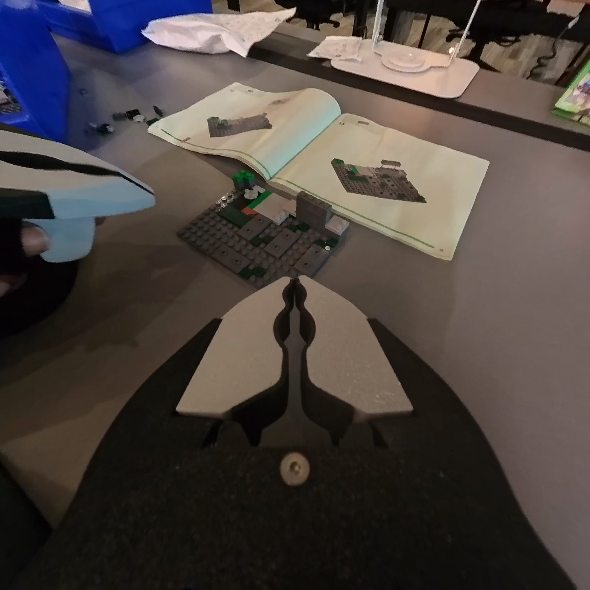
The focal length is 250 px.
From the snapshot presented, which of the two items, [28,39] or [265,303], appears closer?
[265,303]

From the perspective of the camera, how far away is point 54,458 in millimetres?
145

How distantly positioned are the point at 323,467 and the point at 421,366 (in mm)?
44

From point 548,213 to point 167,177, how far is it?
1.326 ft

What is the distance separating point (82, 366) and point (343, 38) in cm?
65.4

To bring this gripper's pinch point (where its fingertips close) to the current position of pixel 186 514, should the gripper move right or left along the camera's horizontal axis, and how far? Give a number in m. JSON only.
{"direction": "left", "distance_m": 0.019}

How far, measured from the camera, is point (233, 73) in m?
0.414

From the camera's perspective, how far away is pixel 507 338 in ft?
0.605

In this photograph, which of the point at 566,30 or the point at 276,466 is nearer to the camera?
the point at 276,466

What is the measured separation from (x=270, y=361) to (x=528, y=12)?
1836 mm

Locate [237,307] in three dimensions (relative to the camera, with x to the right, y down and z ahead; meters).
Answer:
(-0.024, 0.005, 0.102)

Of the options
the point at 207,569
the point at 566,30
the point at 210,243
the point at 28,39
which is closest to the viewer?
the point at 207,569

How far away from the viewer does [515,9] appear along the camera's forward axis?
1.065 metres

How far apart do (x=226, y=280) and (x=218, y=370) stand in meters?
0.143

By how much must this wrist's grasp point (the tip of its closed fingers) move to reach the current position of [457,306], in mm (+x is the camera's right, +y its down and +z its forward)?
(129, 18, 53)

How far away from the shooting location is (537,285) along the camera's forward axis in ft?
0.685

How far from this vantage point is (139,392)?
0.068 m

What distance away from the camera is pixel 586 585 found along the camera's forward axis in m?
0.121

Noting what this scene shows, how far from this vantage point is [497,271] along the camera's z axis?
0.215 meters

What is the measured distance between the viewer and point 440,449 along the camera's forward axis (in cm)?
5.6

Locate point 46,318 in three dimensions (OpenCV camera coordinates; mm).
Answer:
(-190, 18, 189)

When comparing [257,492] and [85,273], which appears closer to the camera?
[257,492]

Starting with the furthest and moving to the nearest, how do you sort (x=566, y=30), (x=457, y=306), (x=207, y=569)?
(x=566, y=30) → (x=457, y=306) → (x=207, y=569)

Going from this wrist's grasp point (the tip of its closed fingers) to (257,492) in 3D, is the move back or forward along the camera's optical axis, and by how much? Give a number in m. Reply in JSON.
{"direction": "back", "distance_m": 0.098}

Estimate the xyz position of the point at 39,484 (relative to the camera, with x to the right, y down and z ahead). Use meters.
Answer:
(-0.143, 0.106, 0.139)

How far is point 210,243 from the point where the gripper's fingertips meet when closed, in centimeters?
11.6

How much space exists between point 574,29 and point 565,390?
163.9 cm
